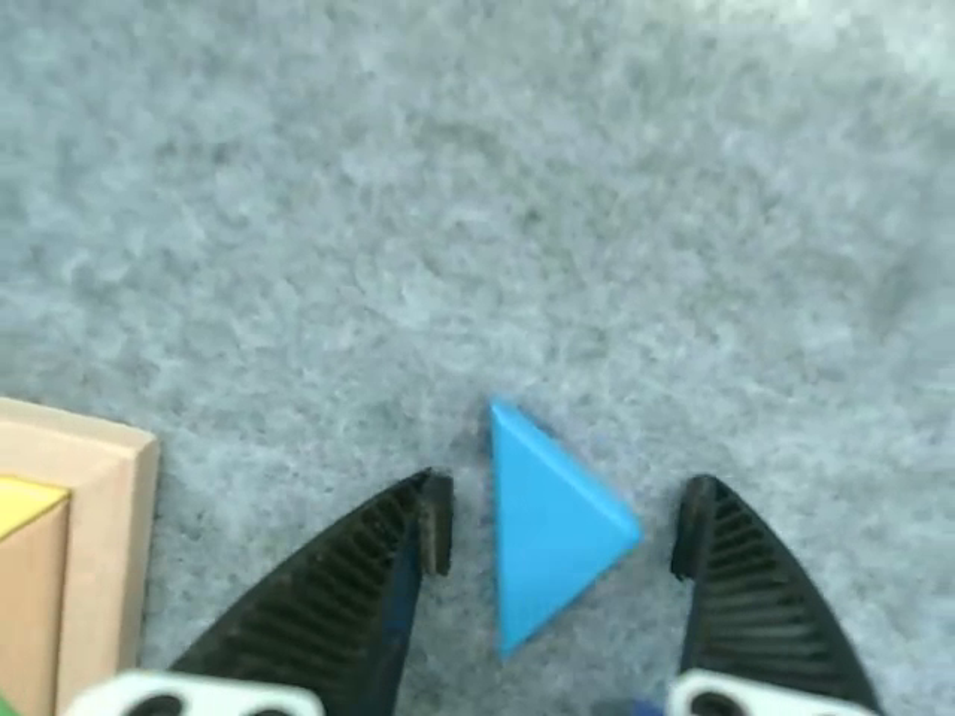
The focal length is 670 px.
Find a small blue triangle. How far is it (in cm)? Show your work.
Pixel: (564, 528)
Opposite edges: (498, 528), (637, 523)
Apparent size = √((637 - 498)² + (528 - 523)²) = 139 px
Physical size ≈ 2.3 cm
Depth = focal length × physical size / apparent size = 670 × 2.3 / 139 = 11.1 cm
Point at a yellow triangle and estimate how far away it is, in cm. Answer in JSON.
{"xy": [24, 500], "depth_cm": 10.9}
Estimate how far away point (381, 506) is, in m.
0.107
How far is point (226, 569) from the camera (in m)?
0.123
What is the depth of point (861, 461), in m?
0.117
